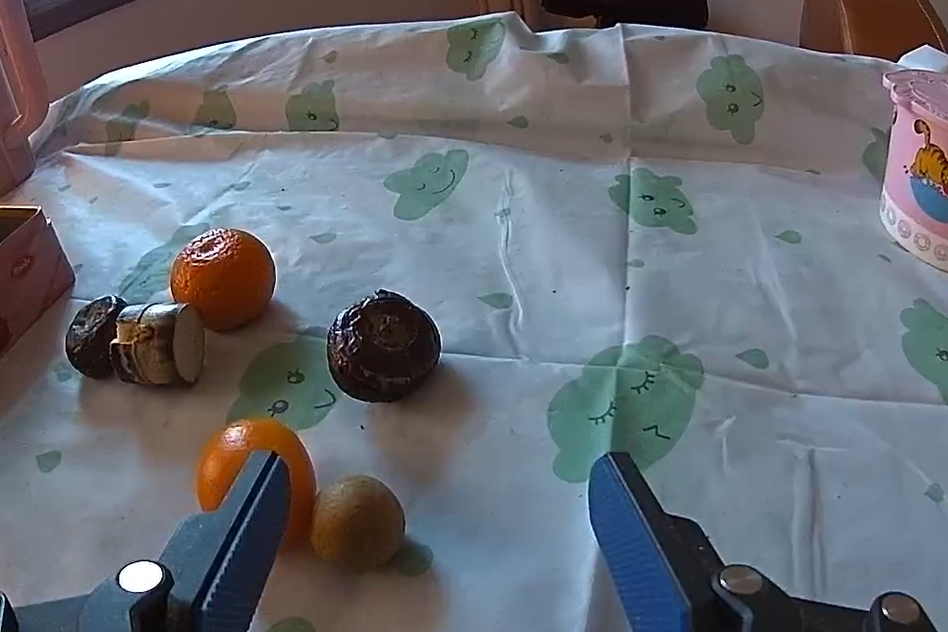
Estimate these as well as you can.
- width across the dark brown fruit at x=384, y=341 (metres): 0.040
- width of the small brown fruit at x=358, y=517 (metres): 0.024
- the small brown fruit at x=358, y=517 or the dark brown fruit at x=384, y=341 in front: small brown fruit
